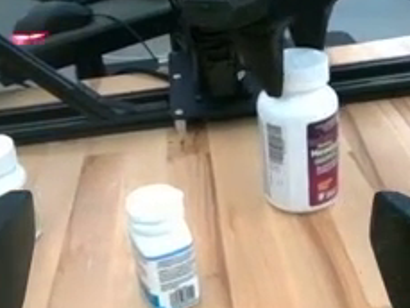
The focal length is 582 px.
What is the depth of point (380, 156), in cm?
55.3
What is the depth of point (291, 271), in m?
0.434
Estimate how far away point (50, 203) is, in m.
0.568
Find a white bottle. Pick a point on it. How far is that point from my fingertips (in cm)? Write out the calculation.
Where the fingertips would meet: pixel (212, 212), depth ≈ 10.9 cm
White bottle: pixel (301, 131), depth ≈ 45.7 cm
Ahead = object depth - fingertip depth = 45.7 - 10.9 = 34.8 cm
Right of the fingertips ≈ 10.4 cm
Down from the fingertips ≈ -0.4 cm
Total distance = √(ahead² + right² + down²) = √(34.8² + 10.4² + (-0.4)²) = 36.3 cm
